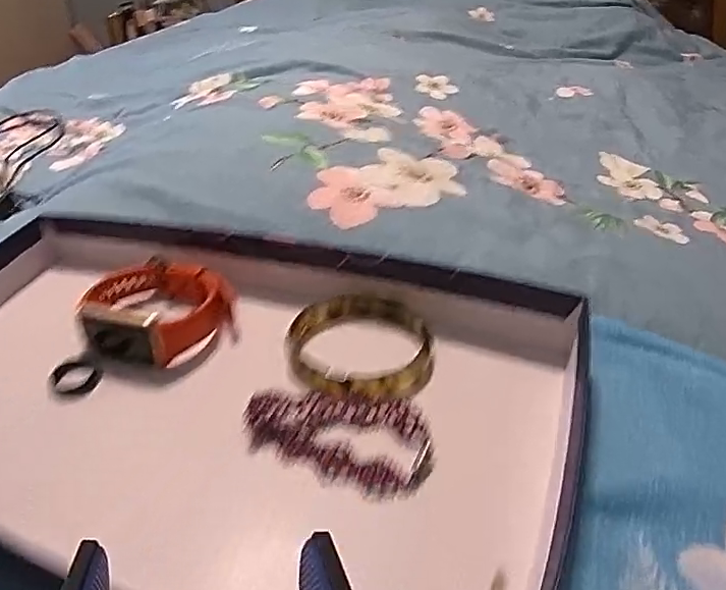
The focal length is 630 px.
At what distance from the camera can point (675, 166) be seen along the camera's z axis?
77.5 cm

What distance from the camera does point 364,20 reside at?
1242mm

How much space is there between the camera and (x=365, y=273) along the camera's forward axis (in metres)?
0.288

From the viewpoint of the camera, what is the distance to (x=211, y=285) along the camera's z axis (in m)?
0.283

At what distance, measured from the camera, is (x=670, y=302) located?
45.4cm

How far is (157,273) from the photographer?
0.983ft

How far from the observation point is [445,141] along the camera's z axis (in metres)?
0.692

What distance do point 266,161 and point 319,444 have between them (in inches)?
15.39

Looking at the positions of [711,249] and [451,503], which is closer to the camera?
[451,503]

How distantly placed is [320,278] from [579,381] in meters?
0.130

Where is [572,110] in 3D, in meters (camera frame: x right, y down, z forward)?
(0.338, -0.292, 0.917)

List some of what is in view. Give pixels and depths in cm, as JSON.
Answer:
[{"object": "bright blue blanket", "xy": [708, 412], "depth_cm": 23.9}]

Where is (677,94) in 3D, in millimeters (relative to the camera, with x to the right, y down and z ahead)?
(626, -401, 1063)

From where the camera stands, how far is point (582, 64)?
1.208 m

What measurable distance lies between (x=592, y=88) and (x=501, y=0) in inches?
28.98

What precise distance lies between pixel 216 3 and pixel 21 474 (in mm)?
2542

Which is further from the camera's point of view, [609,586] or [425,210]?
[425,210]

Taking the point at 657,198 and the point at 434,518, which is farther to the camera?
the point at 657,198
